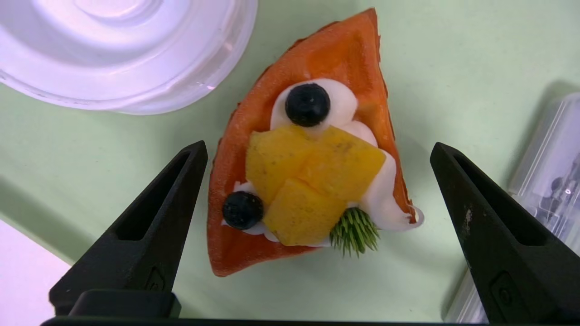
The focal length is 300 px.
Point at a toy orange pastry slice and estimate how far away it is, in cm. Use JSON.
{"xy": [306, 163], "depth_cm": 8.3}
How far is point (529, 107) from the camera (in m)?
0.137
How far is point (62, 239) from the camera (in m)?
0.137
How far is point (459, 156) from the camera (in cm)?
10.4
